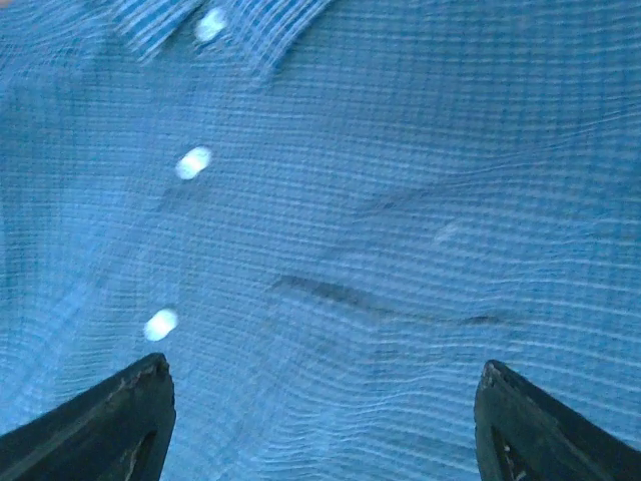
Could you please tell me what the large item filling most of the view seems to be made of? It seems to be made of a thin woven fabric.
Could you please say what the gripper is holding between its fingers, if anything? Nothing between its fingers
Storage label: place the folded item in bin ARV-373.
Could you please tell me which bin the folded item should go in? The folded item should go in bin ARV-373.
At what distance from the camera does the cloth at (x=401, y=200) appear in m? 0.168 m
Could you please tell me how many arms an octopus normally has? An octopus normally has eight arms.
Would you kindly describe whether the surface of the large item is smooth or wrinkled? Slightly wrinkled
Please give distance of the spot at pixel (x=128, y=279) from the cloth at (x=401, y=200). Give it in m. 0.160 m
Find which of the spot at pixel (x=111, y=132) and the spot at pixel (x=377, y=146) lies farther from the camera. the spot at pixel (x=111, y=132)
